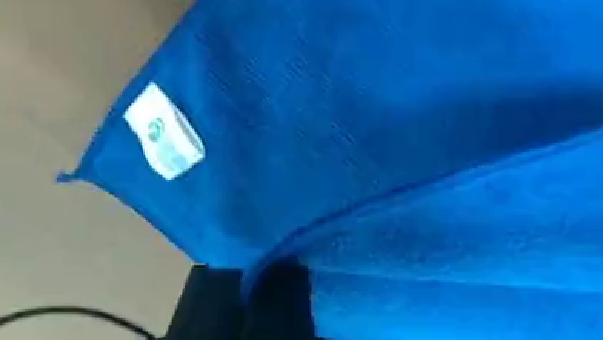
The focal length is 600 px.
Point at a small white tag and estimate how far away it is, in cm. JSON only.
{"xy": [165, 131], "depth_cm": 23.8}
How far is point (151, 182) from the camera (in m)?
0.250
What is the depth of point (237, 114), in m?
0.230
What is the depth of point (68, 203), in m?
0.266
